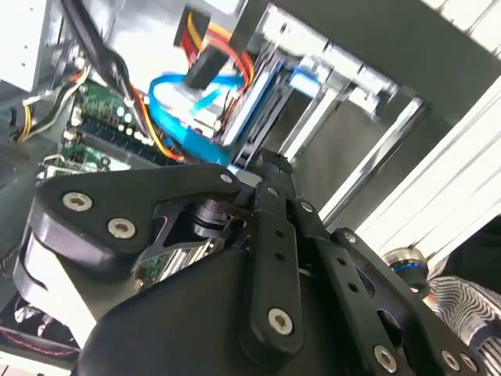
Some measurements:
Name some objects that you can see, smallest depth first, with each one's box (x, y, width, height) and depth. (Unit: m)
- blue ribbon cable: [149, 74, 94, 92]; 0.155 m
- black cable: [59, 0, 62, 92]; 0.192 m
- black cable: [49, 43, 24, 48]; 0.244 m
- black cable: [31, 82, 44, 50]; 0.314 m
- red and yellow wire: [132, 87, 53, 74]; 0.315 m
- green circuit board: [81, 81, 55, 47]; 0.328 m
- green circuit board: [60, 143, 71, 29]; 0.364 m

